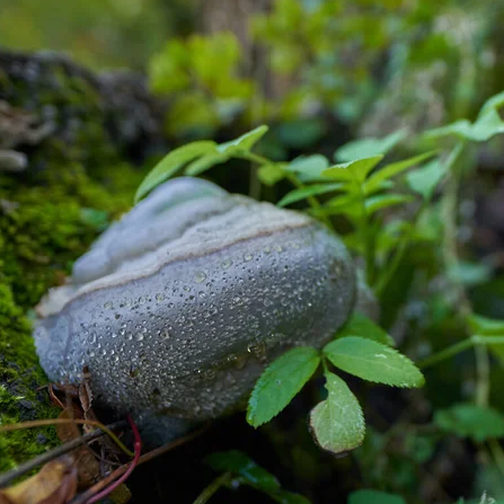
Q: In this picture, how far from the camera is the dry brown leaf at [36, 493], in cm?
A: about 19.3 centimeters
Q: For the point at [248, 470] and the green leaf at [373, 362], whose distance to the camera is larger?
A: the point at [248, 470]
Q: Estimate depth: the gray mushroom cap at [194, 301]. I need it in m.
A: about 0.236 meters
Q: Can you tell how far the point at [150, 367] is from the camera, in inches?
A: about 9.4 inches
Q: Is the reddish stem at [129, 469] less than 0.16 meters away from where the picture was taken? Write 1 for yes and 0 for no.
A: 0
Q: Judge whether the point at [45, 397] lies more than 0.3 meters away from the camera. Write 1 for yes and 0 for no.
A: 0
